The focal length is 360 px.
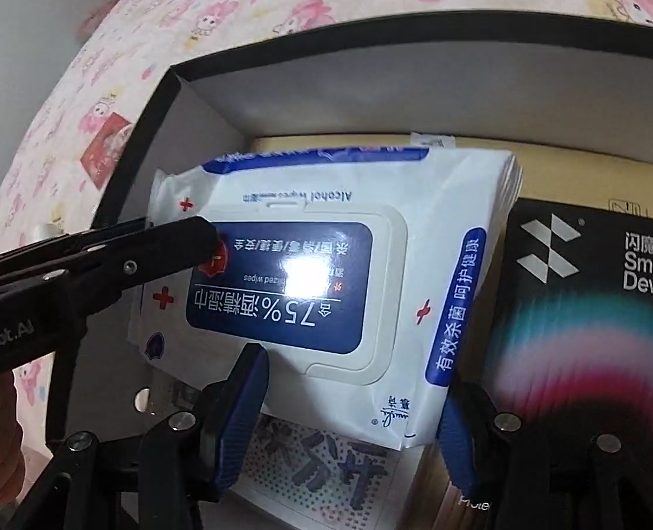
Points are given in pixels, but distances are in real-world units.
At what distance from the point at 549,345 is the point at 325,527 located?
0.402ft

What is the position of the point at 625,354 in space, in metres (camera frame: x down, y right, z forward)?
(0.034, 0.109, 0.097)

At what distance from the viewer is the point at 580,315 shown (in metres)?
0.109

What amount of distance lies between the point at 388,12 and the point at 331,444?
0.312 meters

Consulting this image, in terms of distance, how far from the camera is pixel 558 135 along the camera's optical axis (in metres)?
0.139

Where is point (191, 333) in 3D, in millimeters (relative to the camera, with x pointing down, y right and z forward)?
(28, -55, 140)

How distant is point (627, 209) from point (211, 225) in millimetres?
181

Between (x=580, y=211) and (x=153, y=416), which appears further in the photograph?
(x=153, y=416)

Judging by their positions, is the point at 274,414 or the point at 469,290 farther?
the point at 274,414

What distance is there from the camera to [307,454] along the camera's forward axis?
0.476ft

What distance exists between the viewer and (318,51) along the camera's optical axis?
13.9 cm

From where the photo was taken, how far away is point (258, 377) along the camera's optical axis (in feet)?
0.340

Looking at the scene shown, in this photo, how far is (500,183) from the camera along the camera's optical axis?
0.340 ft

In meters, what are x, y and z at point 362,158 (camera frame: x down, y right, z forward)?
(-0.038, 0.013, 0.126)

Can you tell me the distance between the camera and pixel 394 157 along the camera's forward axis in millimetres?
121

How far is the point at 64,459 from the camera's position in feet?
0.187

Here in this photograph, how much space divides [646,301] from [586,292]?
27mm

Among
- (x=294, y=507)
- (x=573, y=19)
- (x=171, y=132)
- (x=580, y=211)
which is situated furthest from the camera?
(x=171, y=132)

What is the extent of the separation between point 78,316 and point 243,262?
0.066 metres

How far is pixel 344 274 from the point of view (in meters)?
0.118

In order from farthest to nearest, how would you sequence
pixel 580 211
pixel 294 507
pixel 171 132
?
1. pixel 171 132
2. pixel 294 507
3. pixel 580 211

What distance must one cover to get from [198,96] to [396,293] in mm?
180

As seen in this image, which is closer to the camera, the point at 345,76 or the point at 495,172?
the point at 495,172
